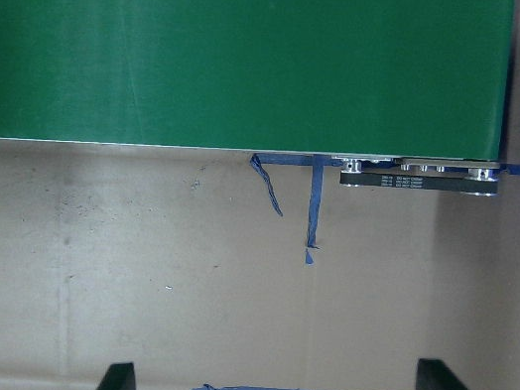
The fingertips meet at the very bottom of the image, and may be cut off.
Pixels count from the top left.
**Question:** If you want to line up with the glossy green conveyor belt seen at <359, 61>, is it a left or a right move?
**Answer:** right

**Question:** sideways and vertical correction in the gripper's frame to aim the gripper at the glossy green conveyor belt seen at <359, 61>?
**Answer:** right: 0.083 meters; up: 0.148 meters

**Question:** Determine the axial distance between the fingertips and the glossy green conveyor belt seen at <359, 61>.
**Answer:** 0.223 meters

